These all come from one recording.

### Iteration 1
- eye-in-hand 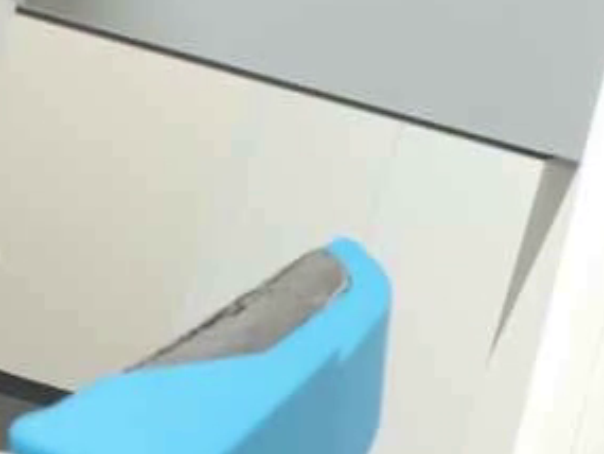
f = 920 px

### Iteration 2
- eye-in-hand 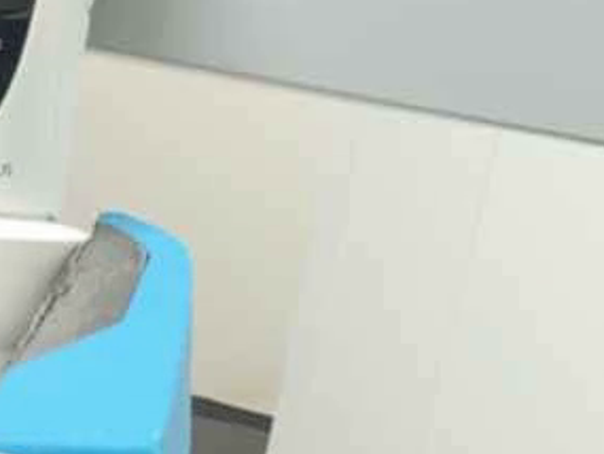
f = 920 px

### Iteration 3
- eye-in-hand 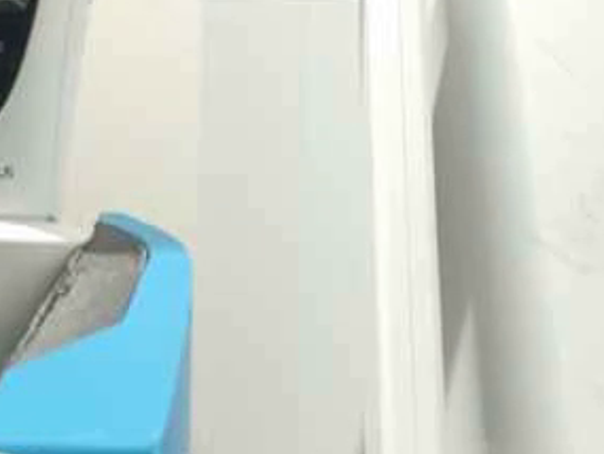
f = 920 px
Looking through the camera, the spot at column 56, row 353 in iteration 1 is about 105 centimeters away.

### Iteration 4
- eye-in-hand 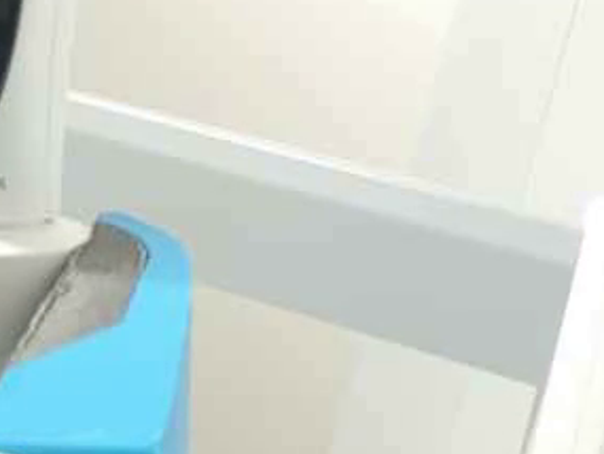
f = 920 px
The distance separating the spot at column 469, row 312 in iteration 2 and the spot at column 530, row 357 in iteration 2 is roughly 4 centimeters.
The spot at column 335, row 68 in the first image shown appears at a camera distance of 20 centimeters.
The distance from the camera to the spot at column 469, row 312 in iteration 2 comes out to 36 centimeters.
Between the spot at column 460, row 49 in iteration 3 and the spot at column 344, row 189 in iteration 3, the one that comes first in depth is the spot at column 460, row 49 in iteration 3.
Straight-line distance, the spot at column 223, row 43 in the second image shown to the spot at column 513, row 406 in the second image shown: 18 centimeters.
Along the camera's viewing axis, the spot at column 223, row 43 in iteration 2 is 20 centimeters out.
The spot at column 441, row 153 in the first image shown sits 32 centimeters from the camera.
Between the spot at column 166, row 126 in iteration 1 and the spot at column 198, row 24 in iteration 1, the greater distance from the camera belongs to the spot at column 166, row 126 in iteration 1.
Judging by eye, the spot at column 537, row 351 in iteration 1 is 20 centimeters from the camera.
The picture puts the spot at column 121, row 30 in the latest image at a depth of 116 centimeters.
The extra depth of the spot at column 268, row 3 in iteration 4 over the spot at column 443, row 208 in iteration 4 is 80 centimeters.
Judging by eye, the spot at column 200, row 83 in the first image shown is 97 centimeters from the camera.
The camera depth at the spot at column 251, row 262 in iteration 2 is 104 centimeters.
